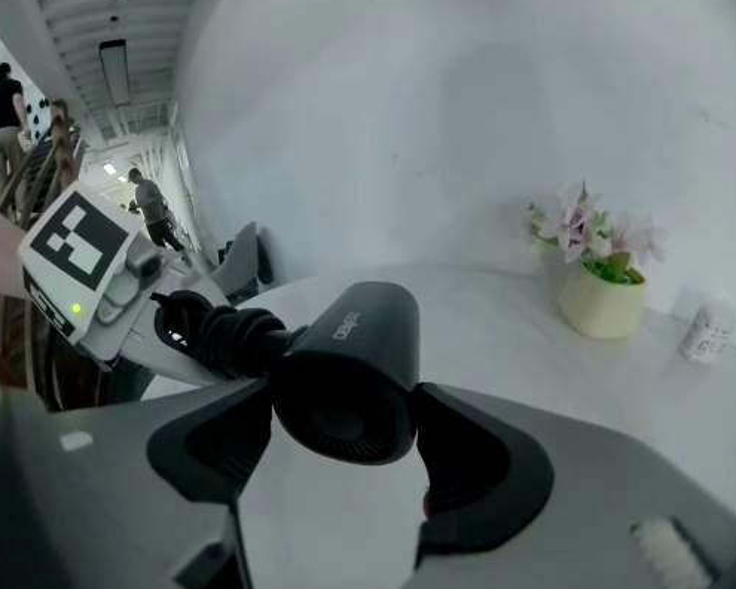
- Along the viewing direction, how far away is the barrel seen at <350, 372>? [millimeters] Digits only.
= 86
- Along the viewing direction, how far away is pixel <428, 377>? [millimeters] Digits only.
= 241
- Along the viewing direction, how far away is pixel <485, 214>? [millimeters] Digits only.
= 397
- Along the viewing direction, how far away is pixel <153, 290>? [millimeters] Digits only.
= 133
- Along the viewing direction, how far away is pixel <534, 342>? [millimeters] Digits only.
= 256
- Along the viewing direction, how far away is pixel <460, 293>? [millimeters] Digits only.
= 369
